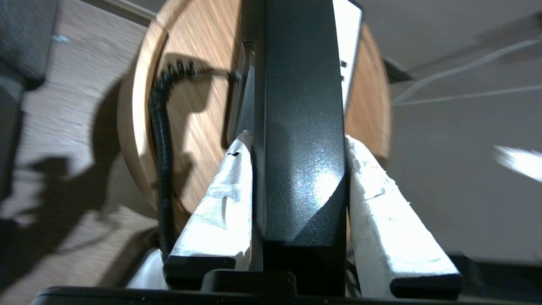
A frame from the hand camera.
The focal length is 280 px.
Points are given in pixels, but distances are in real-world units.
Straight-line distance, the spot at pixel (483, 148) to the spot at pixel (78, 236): 43 inches.
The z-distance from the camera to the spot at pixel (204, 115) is 12 inches.
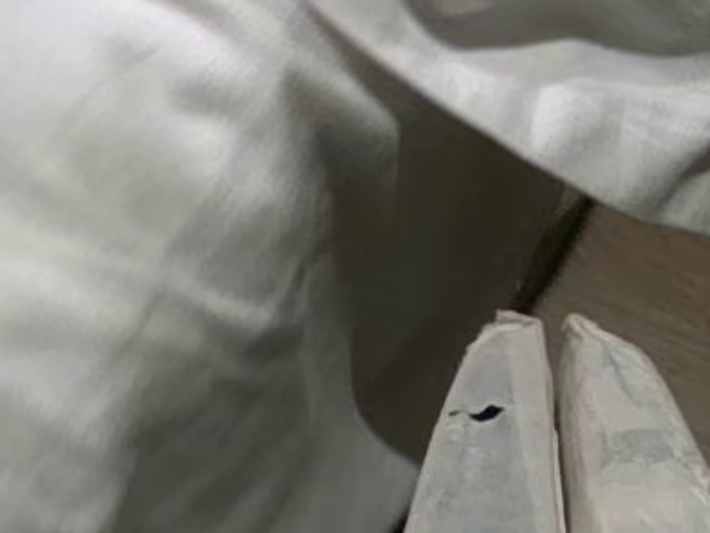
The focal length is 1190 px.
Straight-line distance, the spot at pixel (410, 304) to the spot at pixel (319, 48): 5 inches.
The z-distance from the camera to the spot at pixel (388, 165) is 9 inches.
